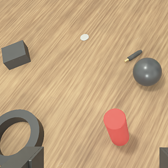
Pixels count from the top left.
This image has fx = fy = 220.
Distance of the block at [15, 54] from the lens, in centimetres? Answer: roughly 53.8 cm
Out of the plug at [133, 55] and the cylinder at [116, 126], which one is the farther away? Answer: the plug
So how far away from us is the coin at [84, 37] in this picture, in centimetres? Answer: roughly 55.5 cm
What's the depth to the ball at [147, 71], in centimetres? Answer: roughly 39.9 cm
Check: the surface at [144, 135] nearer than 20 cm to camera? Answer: no
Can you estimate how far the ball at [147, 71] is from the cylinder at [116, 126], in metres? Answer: roughly 0.134 m
